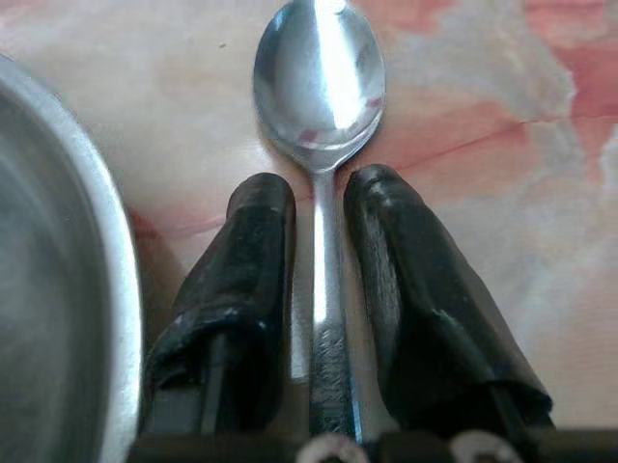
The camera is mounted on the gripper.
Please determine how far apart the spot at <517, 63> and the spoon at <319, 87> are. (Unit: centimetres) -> It's about 7.6 centimetres.
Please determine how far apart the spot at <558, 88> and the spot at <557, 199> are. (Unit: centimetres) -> It's about 4.8 centimetres.
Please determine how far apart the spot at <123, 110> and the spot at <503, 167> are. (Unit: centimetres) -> It's about 11.9 centimetres.
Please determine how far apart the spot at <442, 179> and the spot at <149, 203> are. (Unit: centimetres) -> It's about 8.3 centimetres.
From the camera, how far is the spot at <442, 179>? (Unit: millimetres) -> 112 millimetres from the camera.
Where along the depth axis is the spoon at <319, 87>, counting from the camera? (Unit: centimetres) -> Its depth is about 11.9 centimetres.
